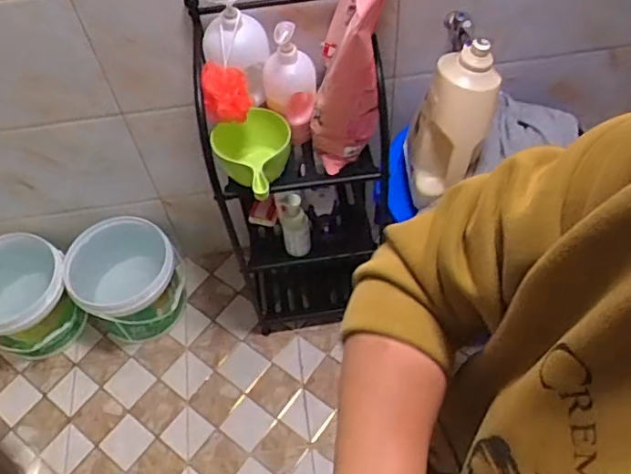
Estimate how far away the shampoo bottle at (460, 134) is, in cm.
110.7
